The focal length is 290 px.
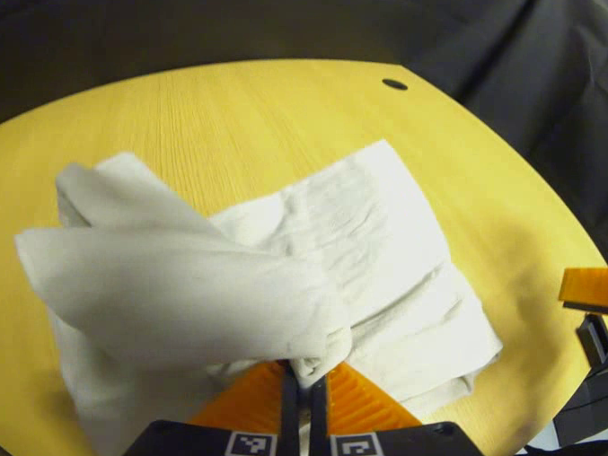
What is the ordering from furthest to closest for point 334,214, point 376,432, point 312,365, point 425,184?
point 425,184 → point 334,214 → point 312,365 → point 376,432

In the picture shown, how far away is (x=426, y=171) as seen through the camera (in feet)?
1.023

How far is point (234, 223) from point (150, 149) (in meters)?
0.158

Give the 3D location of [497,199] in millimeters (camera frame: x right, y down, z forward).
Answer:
(246, -42, 306)

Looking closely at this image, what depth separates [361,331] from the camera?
147 millimetres

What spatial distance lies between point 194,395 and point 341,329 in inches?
3.53

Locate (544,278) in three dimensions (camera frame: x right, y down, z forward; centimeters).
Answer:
(27.1, 6.4, 23.5)

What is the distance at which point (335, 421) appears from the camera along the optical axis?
7.3 cm

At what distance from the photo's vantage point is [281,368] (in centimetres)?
11.5

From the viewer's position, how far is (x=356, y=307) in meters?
0.155

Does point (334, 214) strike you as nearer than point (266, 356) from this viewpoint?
No

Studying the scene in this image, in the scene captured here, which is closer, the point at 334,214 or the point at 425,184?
the point at 334,214

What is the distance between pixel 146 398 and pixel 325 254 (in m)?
0.151

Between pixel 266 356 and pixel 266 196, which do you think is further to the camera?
pixel 266 196

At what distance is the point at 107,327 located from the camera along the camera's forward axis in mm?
114

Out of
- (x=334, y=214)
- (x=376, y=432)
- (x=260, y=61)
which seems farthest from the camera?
(x=260, y=61)

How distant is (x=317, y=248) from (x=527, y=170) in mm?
447

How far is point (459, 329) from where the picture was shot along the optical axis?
5.79 inches

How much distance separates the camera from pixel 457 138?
1.274 feet

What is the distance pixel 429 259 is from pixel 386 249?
0.032 m

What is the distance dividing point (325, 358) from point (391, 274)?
0.075 m

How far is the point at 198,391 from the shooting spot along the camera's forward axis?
12.1 centimetres

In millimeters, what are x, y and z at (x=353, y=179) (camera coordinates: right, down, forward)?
(40, -45, 228)
